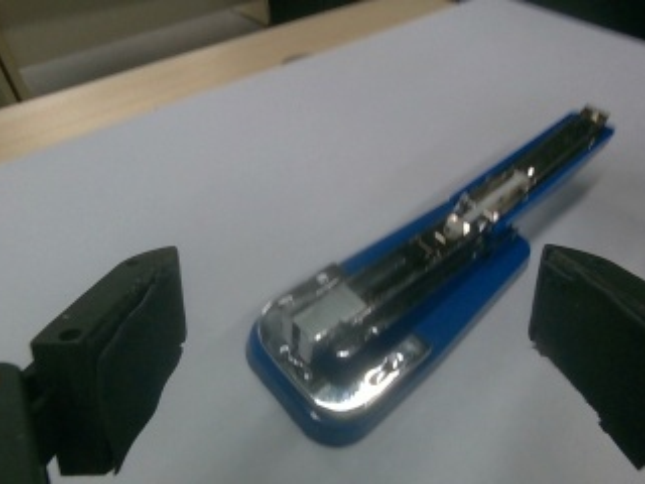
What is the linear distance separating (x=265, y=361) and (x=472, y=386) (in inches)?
3.10

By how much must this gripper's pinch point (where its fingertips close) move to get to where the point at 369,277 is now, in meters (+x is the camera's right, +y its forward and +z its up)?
(0.010, 0.045, -0.005)

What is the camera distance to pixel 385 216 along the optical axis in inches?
8.95

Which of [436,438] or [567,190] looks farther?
[567,190]

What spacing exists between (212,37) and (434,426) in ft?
5.397

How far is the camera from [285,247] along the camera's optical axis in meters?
0.209

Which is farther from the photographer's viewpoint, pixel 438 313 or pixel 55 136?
pixel 55 136

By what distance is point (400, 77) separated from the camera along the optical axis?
0.332 metres

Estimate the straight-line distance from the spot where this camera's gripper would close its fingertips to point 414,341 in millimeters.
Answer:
61

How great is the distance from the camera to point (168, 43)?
142.5 centimetres

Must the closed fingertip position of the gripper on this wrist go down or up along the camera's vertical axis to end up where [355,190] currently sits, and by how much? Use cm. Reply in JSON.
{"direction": "up", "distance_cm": 3.6}

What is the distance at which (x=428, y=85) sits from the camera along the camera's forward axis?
1.069 feet

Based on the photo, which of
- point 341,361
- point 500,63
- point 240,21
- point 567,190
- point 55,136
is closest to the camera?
point 341,361

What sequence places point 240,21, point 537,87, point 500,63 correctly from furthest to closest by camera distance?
1. point 240,21
2. point 500,63
3. point 537,87

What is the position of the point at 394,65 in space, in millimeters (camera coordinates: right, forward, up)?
(56, 345, 139)

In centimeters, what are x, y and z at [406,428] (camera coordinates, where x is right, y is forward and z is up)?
(2.9, 15.4, -6.6)

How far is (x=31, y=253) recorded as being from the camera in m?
0.196

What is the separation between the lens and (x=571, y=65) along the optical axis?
14.28 inches

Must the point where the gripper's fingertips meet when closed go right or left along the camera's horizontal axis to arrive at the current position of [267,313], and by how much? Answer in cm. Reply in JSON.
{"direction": "left", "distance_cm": 2.8}

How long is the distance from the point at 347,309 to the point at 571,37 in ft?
1.298

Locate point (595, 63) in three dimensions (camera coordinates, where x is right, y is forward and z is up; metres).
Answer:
(0.227, 0.367, 0.149)

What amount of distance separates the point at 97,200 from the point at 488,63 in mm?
310

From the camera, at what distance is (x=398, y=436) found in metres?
0.152

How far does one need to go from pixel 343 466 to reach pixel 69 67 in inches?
56.86

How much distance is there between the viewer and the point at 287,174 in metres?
0.246

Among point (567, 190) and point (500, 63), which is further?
point (500, 63)

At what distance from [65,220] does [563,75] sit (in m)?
0.367
